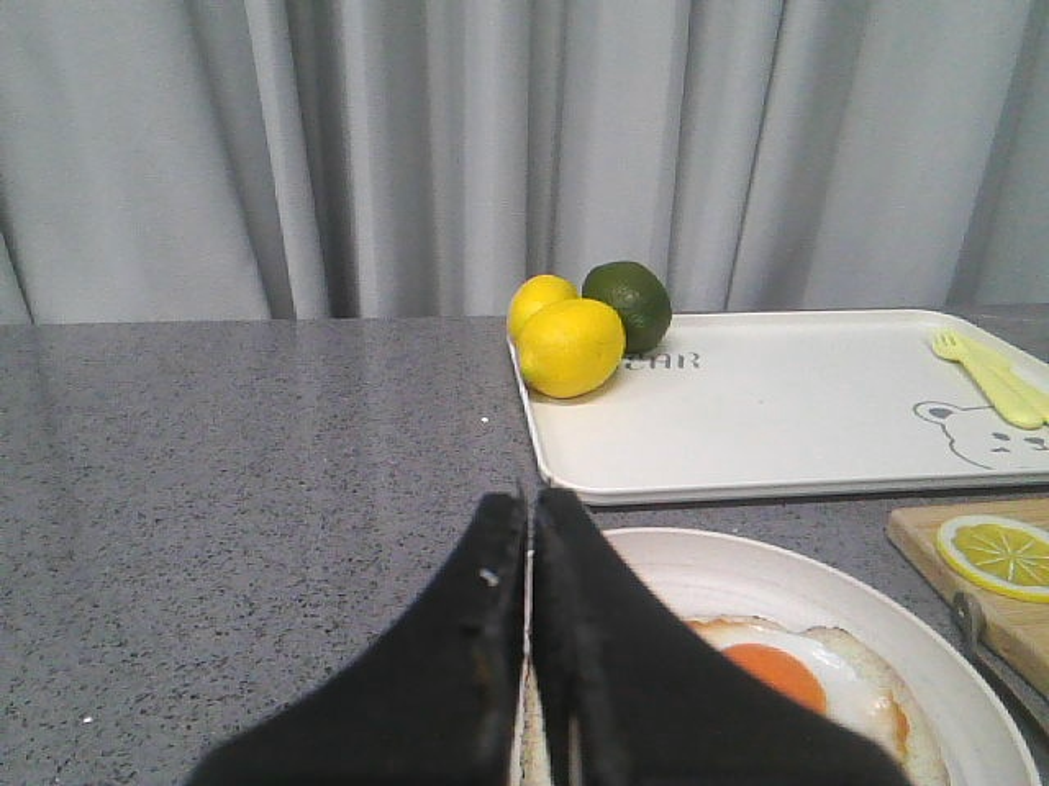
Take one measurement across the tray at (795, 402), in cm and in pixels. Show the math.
Physical size ≈ 31.1 cm
Edges: (526, 415), (978, 393)
Apparent size = sqrt((978 - 526)^2 + (415 - 393)^2) = 453 px
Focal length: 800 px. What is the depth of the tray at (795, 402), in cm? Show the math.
Depth = focal length * physical size / apparent size = 800 * 31.1 / 453 = 54.9 cm
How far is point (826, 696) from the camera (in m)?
0.274
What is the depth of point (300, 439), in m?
0.496
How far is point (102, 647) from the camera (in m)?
0.330
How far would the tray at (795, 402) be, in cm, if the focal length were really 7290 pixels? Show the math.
Depth = focal length * physical size / apparent size = 7290 * 31.1 / 453 = 500.5 cm
